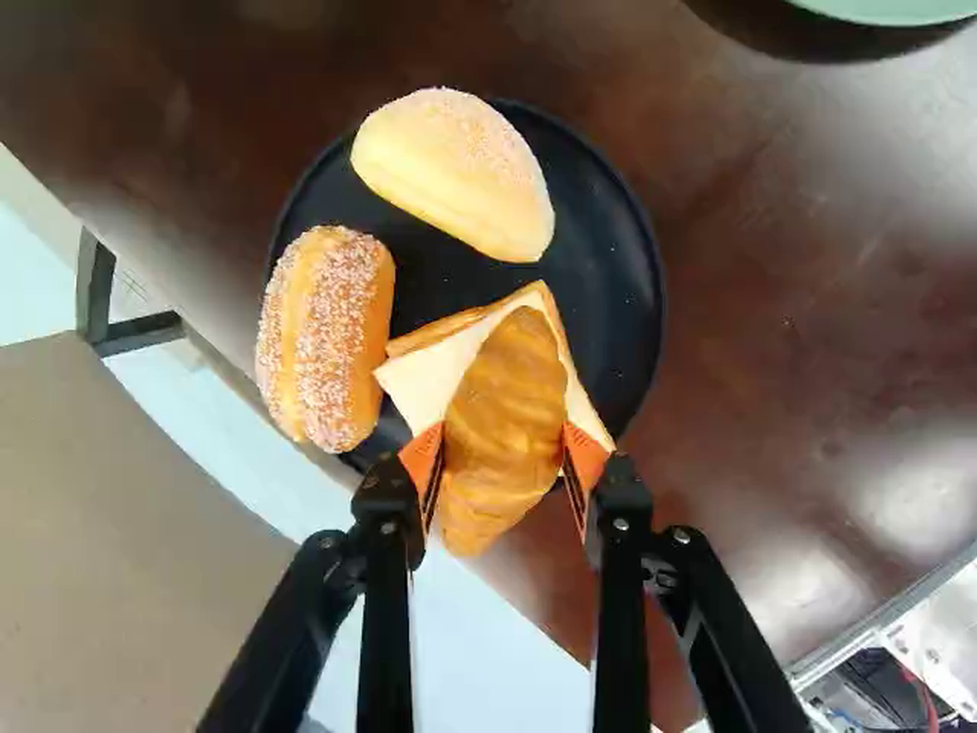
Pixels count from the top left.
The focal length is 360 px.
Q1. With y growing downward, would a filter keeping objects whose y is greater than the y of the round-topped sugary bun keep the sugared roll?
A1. Yes

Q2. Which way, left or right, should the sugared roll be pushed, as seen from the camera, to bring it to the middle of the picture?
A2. Right

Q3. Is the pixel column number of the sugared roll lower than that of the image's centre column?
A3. Yes

